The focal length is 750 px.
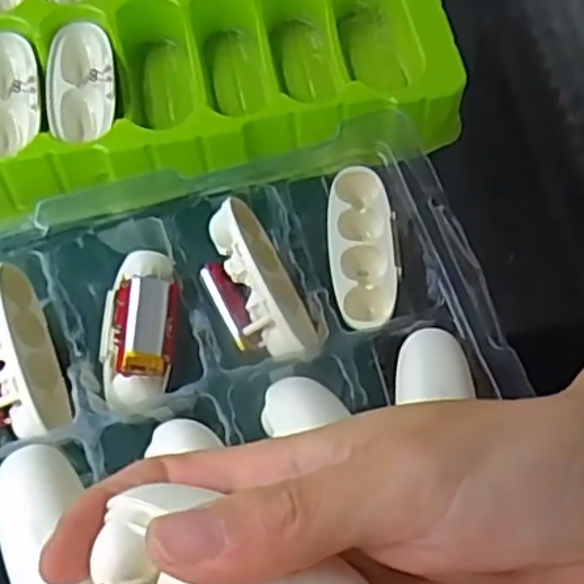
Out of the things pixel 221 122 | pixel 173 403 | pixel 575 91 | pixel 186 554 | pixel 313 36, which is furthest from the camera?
pixel 575 91

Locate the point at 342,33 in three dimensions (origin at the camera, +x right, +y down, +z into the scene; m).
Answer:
(0.024, -0.119, 0.348)

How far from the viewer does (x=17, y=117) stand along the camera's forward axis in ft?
1.050

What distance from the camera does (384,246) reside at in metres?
0.275

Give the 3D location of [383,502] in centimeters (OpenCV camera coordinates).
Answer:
(1.7, 3.9, 13.7)

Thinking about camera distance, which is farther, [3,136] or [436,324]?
[3,136]

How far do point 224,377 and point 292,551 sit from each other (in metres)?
0.120

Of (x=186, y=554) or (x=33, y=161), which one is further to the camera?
(x=33, y=161)

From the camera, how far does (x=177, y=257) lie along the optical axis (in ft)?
0.908

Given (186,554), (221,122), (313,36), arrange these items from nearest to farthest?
1. (186,554)
2. (221,122)
3. (313,36)

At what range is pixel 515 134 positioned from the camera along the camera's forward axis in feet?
3.373

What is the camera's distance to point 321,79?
0.333 meters

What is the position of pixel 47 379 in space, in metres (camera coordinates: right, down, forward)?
(-0.084, 0.031, 0.266)

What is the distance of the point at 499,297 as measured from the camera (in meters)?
1.063

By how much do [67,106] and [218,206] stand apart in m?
0.089

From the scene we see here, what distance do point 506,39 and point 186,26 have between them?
85.9 cm

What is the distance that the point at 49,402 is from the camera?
26.2cm

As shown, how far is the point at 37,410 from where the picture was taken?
258 mm

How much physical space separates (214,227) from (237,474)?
0.130m

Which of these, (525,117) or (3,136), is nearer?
(3,136)

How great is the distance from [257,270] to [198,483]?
0.111m

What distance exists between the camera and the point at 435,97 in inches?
11.74

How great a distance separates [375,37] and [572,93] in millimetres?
740
